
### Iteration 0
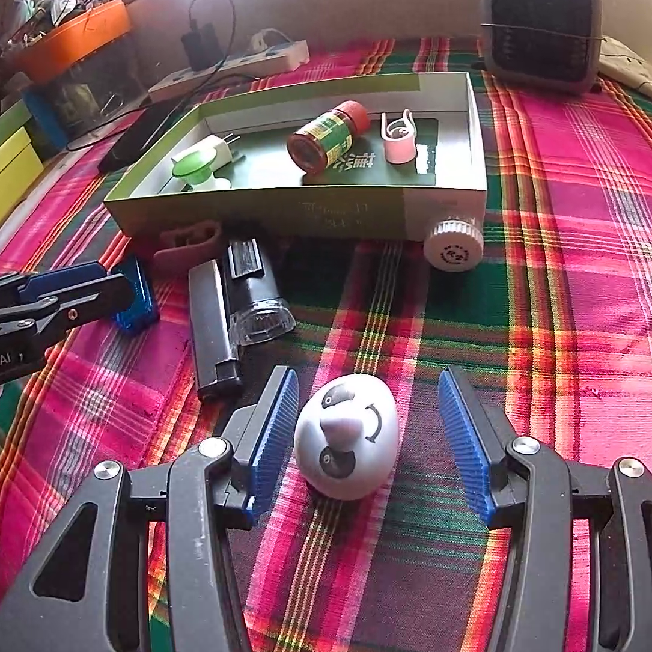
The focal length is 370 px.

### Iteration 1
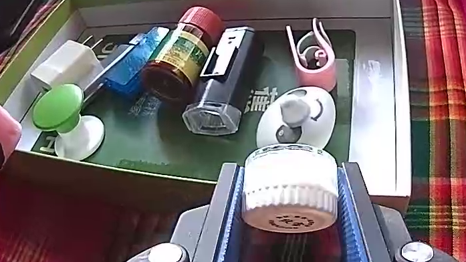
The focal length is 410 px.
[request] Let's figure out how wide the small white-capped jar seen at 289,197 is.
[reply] 0.026 metres
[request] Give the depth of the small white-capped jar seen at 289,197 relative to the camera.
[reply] 0.102 metres
